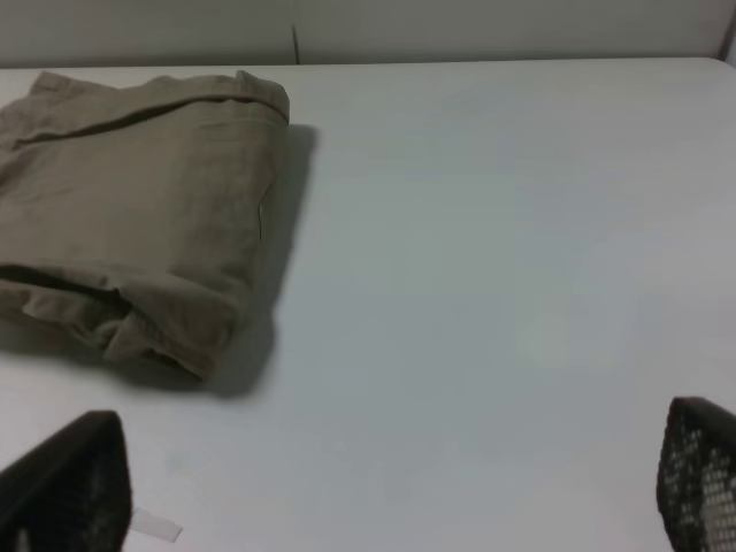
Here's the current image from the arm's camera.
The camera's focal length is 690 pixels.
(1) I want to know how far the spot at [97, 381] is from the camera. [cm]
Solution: It's 40.3 centimeters away.
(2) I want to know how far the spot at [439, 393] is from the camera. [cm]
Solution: It's 38.5 centimeters away.
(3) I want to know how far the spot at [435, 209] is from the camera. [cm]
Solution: It's 50.5 centimeters away.
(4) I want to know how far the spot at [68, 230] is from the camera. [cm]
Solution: It's 46.1 centimeters away.
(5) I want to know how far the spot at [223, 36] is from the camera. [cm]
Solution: It's 66.4 centimeters away.
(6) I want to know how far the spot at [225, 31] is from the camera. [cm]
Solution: It's 66.1 centimeters away.
